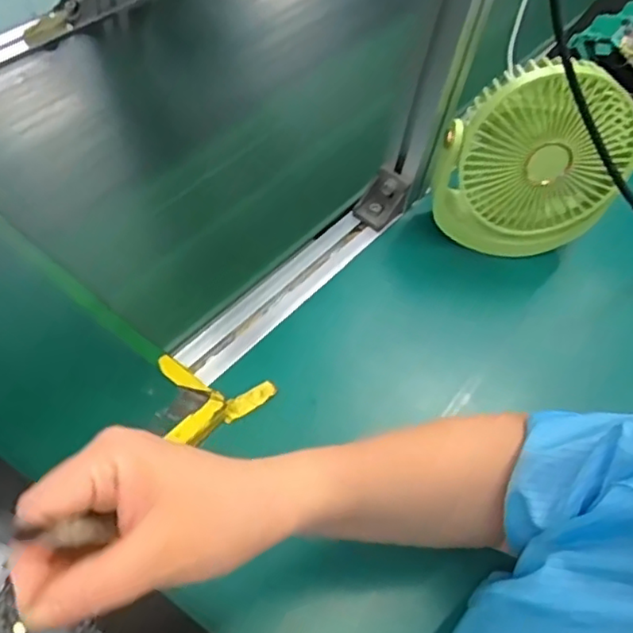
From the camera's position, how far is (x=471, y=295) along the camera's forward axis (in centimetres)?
65.6

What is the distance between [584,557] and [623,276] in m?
0.395

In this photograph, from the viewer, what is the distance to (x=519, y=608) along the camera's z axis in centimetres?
31.4

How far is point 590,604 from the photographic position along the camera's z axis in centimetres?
28.6

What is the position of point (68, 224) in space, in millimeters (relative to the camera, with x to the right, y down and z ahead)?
(-300, -109, 773)

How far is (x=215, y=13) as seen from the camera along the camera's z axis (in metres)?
0.952

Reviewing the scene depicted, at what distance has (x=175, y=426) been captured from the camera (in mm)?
468

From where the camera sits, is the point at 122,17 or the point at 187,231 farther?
the point at 122,17

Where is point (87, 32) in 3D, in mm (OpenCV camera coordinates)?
(-279, -342, 802)

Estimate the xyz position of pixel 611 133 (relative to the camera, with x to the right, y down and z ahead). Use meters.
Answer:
(0.246, -0.150, 0.549)

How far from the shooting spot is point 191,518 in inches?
10.01

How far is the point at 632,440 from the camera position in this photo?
1.009 ft

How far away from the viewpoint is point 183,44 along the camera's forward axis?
899 millimetres

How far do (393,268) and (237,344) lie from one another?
0.185 meters

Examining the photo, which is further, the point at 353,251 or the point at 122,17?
the point at 122,17

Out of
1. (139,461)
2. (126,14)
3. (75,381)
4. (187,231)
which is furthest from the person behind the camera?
(126,14)

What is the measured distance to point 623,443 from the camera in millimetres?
309

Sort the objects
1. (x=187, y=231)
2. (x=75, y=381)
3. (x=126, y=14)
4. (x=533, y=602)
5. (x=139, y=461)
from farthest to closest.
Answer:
(x=126, y=14) > (x=187, y=231) > (x=75, y=381) > (x=533, y=602) > (x=139, y=461)

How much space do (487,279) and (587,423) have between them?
0.289 meters

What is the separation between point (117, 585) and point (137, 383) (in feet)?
0.842

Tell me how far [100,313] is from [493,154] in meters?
0.362

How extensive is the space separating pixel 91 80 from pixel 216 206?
0.259 m

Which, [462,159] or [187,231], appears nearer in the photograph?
[462,159]
